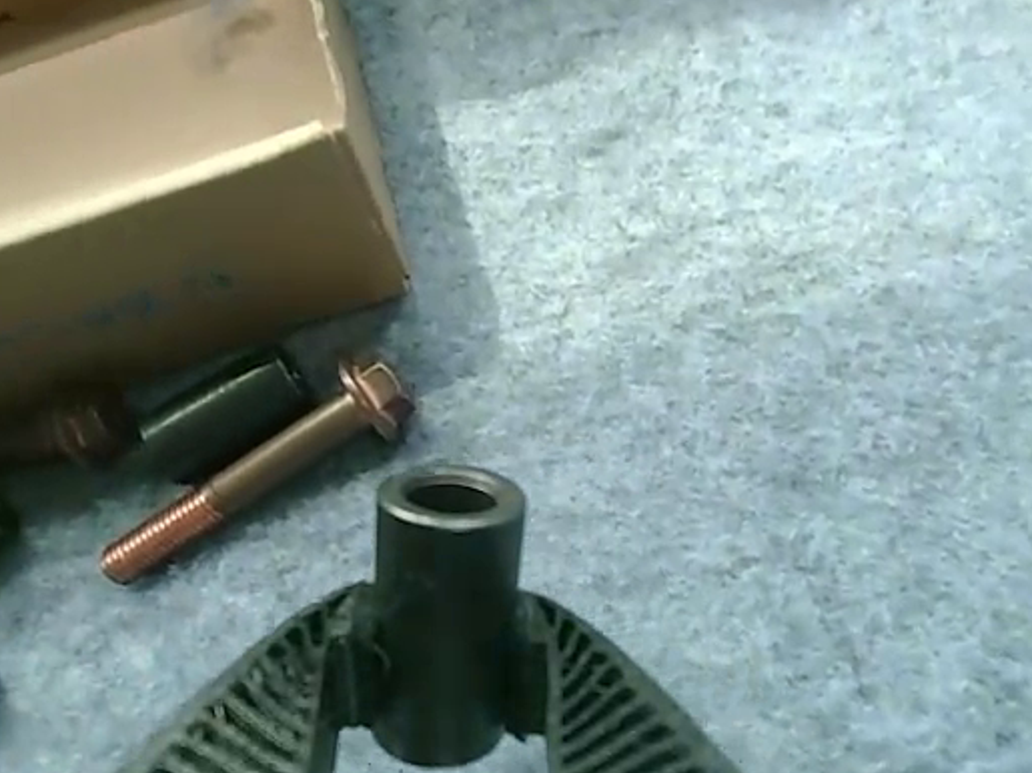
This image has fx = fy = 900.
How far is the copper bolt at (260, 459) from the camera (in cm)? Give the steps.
True size ≈ 6.4 cm
Opposite edges: (139, 525), (400, 384)
Size in the image = √((400 - 139)² + (525 - 384)²) = 297 px
Depth = focal length · true size / size in the image = 900 · 6.4 / 297 = 19.4 cm
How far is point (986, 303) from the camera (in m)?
0.184
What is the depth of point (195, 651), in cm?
18.6
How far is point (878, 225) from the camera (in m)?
0.196
